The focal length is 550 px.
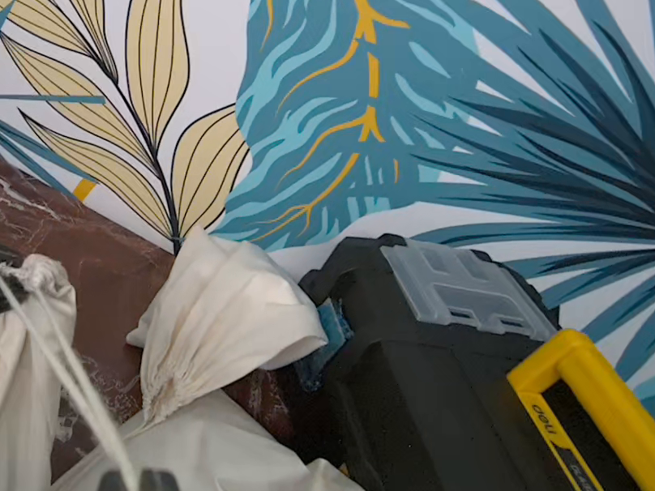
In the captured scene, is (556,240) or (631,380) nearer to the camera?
(556,240)

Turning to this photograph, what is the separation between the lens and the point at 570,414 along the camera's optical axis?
484 mm

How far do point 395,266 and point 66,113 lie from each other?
410mm

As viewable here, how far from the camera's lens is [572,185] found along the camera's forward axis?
1.975 feet

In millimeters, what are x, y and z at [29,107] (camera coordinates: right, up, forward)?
(-370, 163, 610)

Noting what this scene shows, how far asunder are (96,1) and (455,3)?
35.4 centimetres

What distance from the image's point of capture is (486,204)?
62.0 centimetres

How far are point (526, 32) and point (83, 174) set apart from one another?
489 millimetres

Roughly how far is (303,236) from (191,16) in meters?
0.264

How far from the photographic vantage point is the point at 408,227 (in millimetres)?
642

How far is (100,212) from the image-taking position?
2.207ft

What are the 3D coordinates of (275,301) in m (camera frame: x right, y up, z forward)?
(-0.048, -0.043, 0.487)

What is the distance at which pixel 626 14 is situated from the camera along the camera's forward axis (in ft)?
1.731

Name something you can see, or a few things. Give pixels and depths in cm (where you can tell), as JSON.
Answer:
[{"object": "black toolbox", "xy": [467, 423], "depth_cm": 42.9}, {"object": "drawstring", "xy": [67, 382]}]

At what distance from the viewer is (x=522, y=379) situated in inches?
18.83

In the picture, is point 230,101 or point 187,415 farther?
point 230,101

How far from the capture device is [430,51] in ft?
1.809
